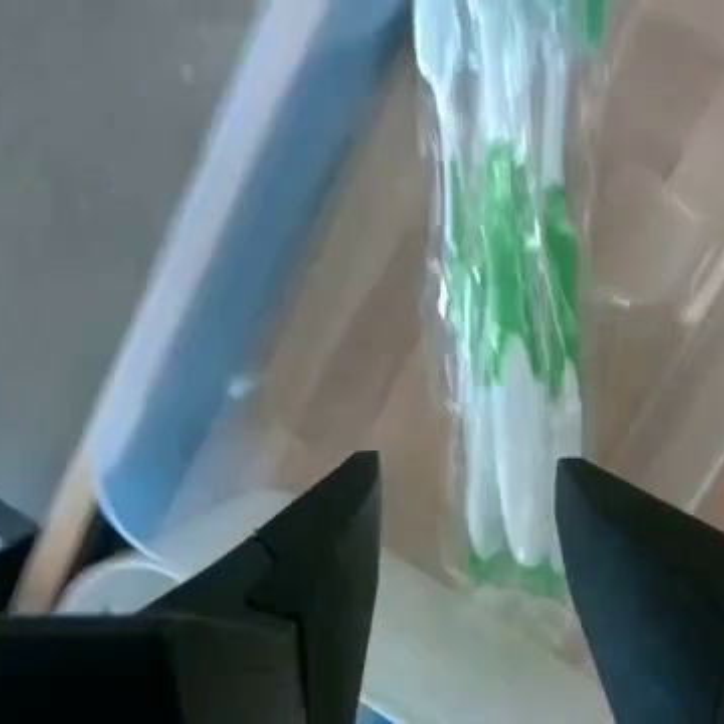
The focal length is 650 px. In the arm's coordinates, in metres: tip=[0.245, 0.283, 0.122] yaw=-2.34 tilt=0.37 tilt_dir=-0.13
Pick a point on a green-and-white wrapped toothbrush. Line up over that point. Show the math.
Green-and-white wrapped toothbrush: pixel (509, 342)
Going straight down, the gripper lands at: (504, 426)
Gap right in the picture ≈ 0.002 m
Gap up in the picture ≈ 0.023 m
Picture right, in the arm's axes = (cos(yaw), sin(yaw)) = (cos(-2.34), sin(-2.34)) = (-0.696, -0.718)
Picture up, in the arm's axes = (-sin(yaw), cos(yaw)) = (0.718, -0.696)
Move = gap right × picture right + gap up × picture up = 0.002 × (-0.696, -0.718) + 0.023 × (0.718, -0.696) = (0.015, -0.017) m
Target = tip + move = (0.245, 0.283) + (0.015, -0.017) = (0.260, 0.266) m
Length of the move = √(0.015² + (-0.017)²) = 0.023 m
Lined up before the move (within 0.02 m)? 0.023 ≥ 0.02, so no
